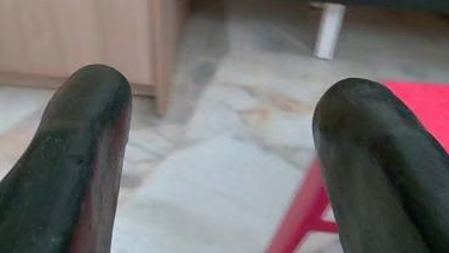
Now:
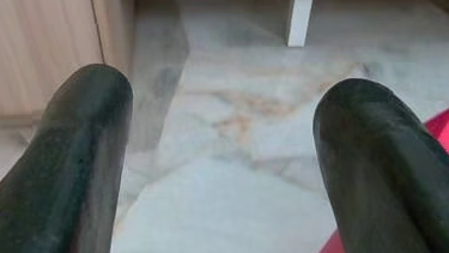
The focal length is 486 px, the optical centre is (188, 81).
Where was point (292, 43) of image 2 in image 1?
[320, 55]
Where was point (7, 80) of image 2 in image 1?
[76, 49]
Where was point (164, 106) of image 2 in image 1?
[200, 91]
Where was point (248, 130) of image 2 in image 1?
[267, 120]
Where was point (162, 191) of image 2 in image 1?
[186, 157]
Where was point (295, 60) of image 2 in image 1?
[320, 70]
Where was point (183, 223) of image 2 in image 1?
[199, 184]
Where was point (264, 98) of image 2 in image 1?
[286, 97]
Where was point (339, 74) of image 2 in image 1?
hidden
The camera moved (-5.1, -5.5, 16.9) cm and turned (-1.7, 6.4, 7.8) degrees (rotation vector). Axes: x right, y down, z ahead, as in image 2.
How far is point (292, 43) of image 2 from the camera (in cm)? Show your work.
In image 1: (320, 55)
Lens distortion: small
Without the rotation = (320, 55) rotated by (1.7, -6.4, -7.8) degrees = (258, 28)
Disparity in x = 258 − 292 = -34 px
Pixels from centre = 258 − 188 = 70 px
Depth = (focal length × move right − pixels from centre × move ahead) ÷ disparity = (486 × (-5.1) − 70 × 16.9) ÷ (-34) = (-2478.6 − 1183) ÷ (-34) = -3661.6 ÷ (-34) = 107.7 cm
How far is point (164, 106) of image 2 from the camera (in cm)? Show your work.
In image 1: (200, 91)
Lens distortion: small
Without the rotation = (200, 91) rotated by (1.7, -6.4, -7.8) degrees = (146, 79)
Disparity in y = 79 − 106 = -27 px
Pixels from centre = 79 − 81 = -2 px
Depth = (focal length × move down − pixels from centre × move ahead) ÷ disparity = (486 × (-5.5) − (-2) × 16.9) ÷ (-27) = (-2673 − (-33.8)) ÷ (-27) = -2639.2 ÷ (-27) = 97.7 cm
